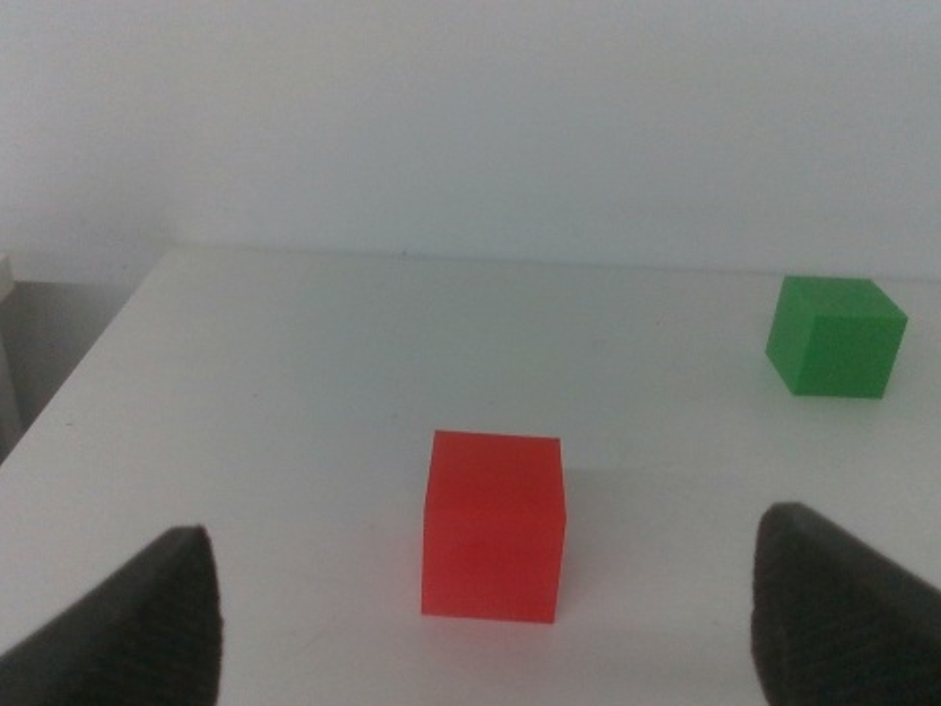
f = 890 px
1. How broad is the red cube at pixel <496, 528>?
5.1 cm.
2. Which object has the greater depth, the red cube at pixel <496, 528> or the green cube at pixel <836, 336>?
The green cube.
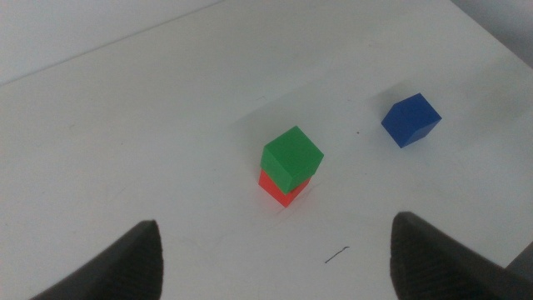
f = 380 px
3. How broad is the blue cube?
7.2 cm.
